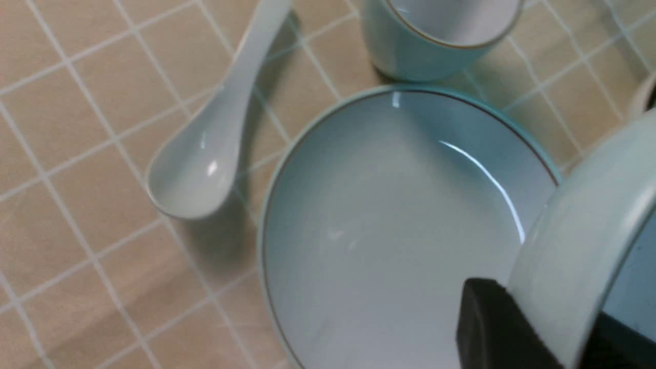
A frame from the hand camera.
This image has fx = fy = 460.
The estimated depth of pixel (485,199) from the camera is 27 cm.
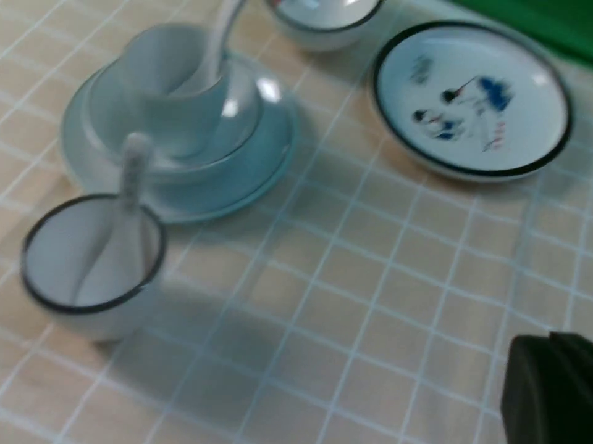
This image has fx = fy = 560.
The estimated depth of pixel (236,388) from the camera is 36 cm.
